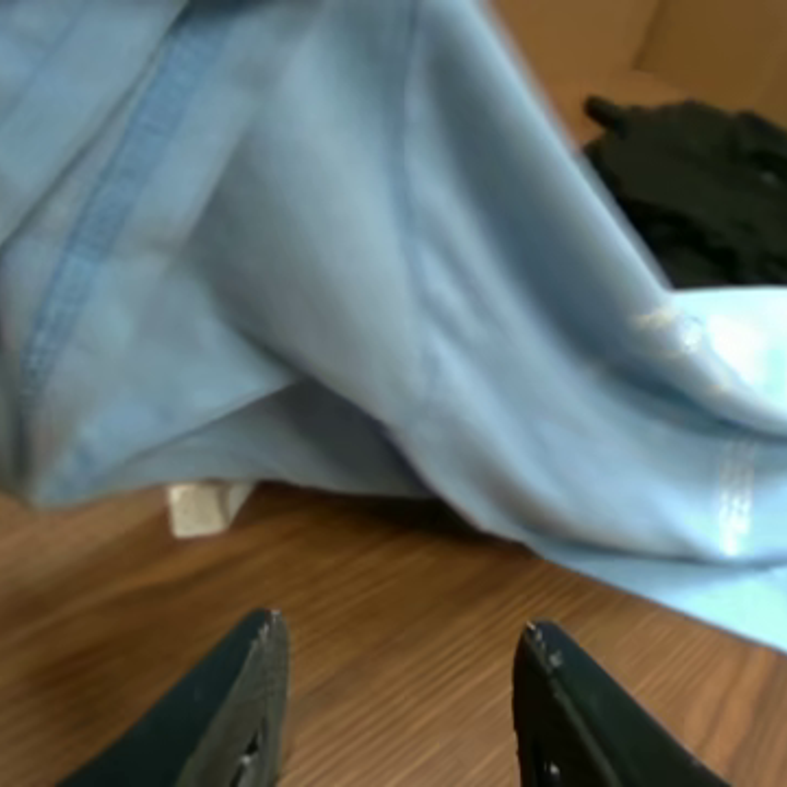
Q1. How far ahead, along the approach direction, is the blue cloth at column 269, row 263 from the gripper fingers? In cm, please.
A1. 6

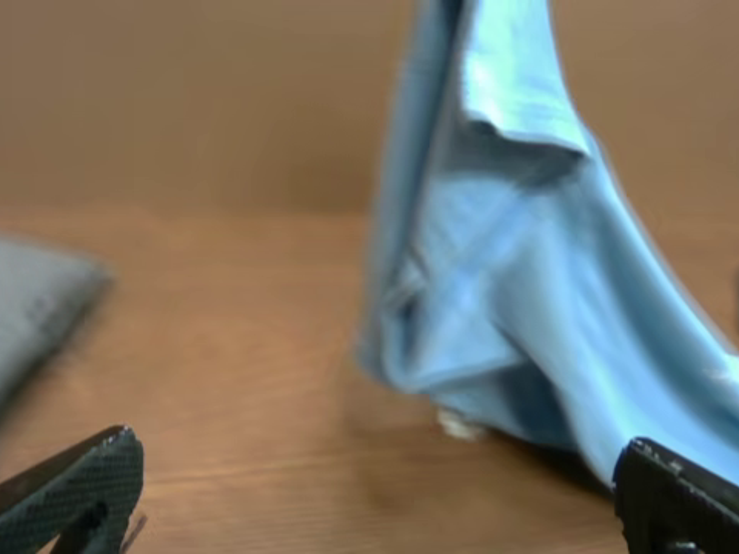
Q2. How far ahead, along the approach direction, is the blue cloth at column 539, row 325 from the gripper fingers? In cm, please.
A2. 14

